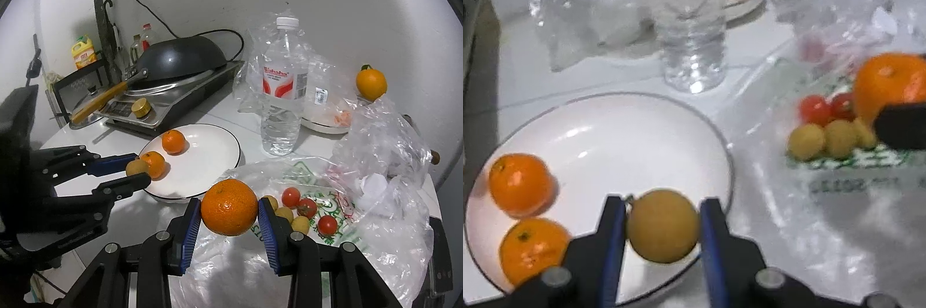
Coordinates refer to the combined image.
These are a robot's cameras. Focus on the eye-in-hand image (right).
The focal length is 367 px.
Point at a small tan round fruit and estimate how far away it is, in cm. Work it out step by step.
Position in the image: (663, 223)
Edge pixels: (663, 188), (663, 264)
Size in the image = 264 - 188 = 76 px
Actual size ≈ 2.4 cm
Distance from the camera = focal length · actual size / size in the image = 367 · 2.4 / 76 = 11.6 cm
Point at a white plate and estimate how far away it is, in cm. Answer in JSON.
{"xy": [615, 139], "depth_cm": 27.9}
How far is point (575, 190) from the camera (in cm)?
25.0
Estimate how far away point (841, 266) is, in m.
0.177
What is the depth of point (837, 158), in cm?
23.6
